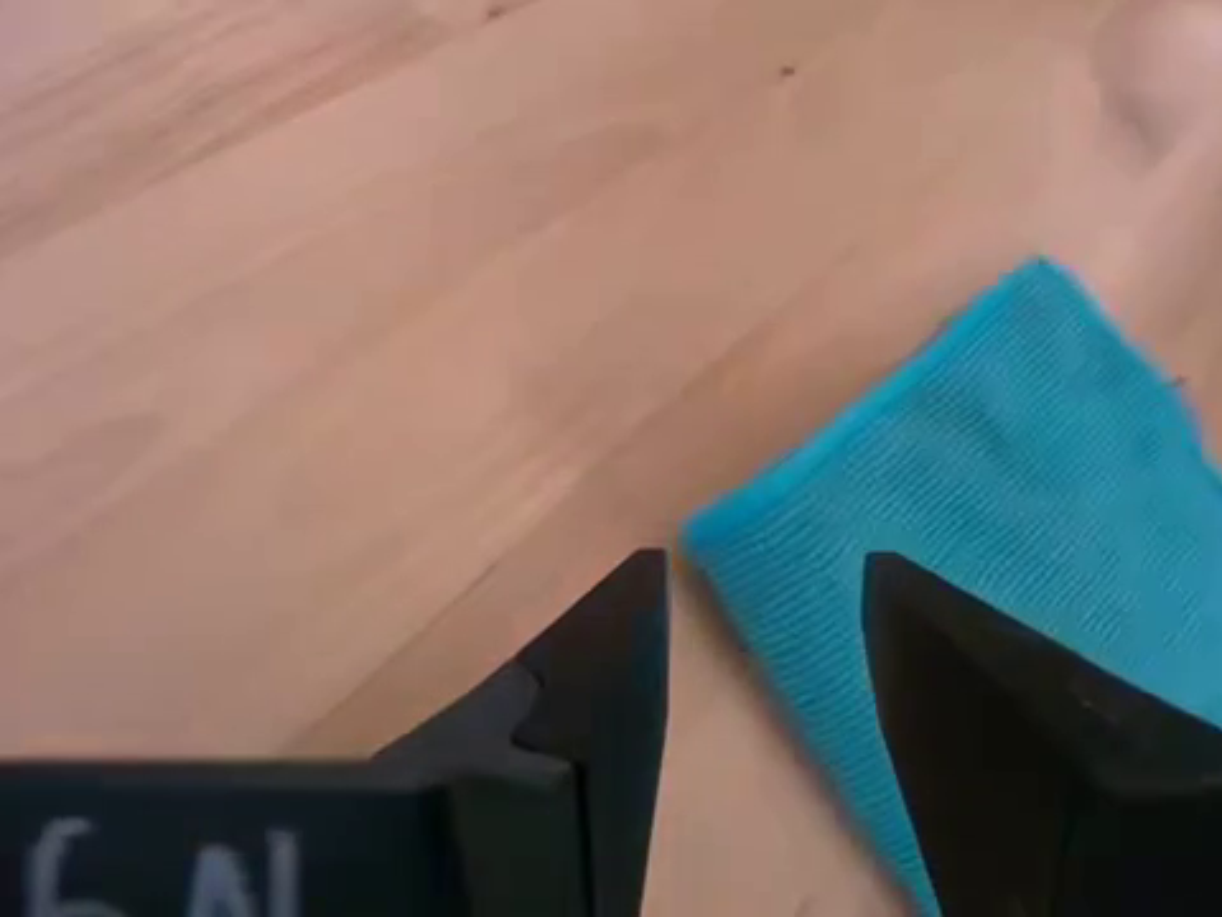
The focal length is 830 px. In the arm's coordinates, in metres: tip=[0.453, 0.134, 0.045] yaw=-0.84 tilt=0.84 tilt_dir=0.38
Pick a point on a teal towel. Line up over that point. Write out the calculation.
Teal towel: pixel (1014, 467)
Spot straight below the gripper: (633, 662)
Error right in the image ≈ 0.090 m
Error up in the image ≈ 0.050 m
Image right, in the arm's axes = (cos(yaw), sin(yaw)) = (cos(-0.84), sin(-0.84)) = (0.667, -0.745)
Image up, in the arm's axes = (-sin(yaw), cos(yaw)) = (0.745, 0.667)
Move = error right × image right + error up × image up = 0.090 × (0.667, -0.745) + 0.050 × (0.745, 0.667) = (0.097, -0.034) m
New position = tip + move = (0.453, 0.134) + (0.097, -0.034) = (0.550, 0.100) m
Length of the move = √(0.097² + (-0.034)²) = 0.103 m
Lined up to begin with (within 0.02 m)? 0.103 ≥ 0.02, so no
